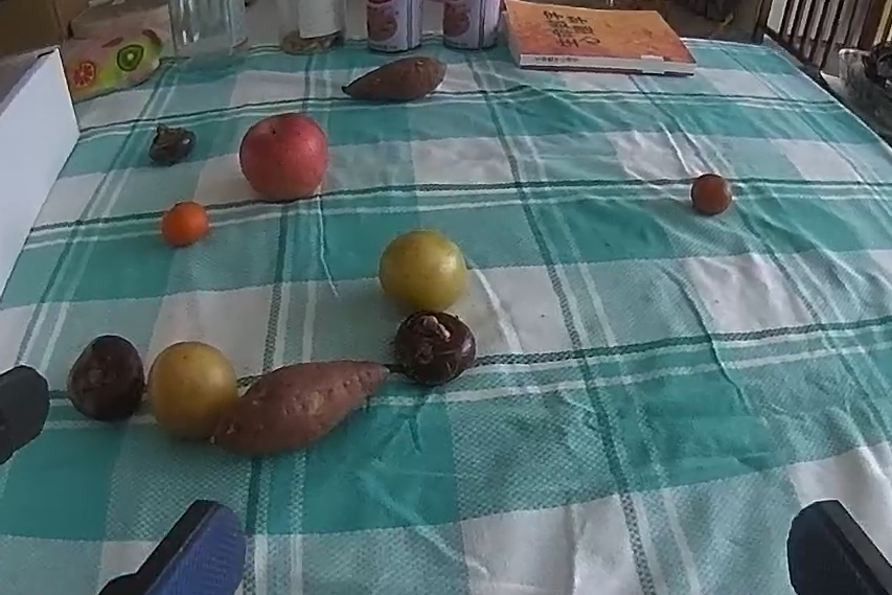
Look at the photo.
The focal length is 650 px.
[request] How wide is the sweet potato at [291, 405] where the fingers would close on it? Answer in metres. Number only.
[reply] 0.039
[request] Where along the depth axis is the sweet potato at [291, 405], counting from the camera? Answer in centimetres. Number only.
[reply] 28.5
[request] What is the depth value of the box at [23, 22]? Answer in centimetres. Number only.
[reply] 202.4
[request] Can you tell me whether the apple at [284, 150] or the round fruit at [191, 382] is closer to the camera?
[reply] round fruit
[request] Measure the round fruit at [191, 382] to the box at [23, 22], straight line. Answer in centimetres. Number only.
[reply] 300.0
